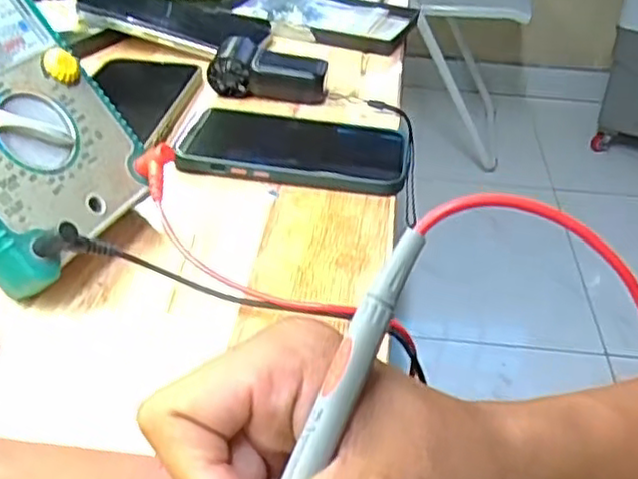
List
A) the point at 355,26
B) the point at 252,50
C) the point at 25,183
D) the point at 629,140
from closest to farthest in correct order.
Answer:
the point at 25,183
the point at 252,50
the point at 355,26
the point at 629,140

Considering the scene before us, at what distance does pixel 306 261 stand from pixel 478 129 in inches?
73.64

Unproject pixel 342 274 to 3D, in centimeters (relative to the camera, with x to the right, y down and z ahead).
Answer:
(1.2, 1.8, 36.9)

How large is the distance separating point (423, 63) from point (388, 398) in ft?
7.525

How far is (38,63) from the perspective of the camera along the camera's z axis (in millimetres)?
352

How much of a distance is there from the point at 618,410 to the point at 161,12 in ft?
1.731

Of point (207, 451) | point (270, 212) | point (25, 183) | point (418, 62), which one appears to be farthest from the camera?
point (418, 62)

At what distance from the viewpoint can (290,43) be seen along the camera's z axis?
2.131 ft

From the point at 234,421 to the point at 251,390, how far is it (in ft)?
0.033

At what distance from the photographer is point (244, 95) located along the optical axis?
21.20 inches

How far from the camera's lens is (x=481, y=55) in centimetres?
243.3

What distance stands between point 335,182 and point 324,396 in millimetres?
254

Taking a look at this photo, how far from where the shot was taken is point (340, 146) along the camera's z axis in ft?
1.597

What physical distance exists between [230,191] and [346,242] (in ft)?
0.320

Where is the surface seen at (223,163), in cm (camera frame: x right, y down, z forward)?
(-6.0, -4.7, 43.4)

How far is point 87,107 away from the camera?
0.366 m

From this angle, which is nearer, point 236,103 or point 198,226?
point 198,226

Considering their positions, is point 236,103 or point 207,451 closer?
point 207,451

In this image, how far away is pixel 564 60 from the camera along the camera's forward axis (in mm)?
2450

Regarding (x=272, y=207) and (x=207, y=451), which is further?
(x=272, y=207)

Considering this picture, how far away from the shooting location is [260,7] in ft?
2.302

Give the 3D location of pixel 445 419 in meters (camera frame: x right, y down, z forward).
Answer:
(0.038, 0.055, 0.210)

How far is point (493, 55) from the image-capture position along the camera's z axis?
2.416 metres
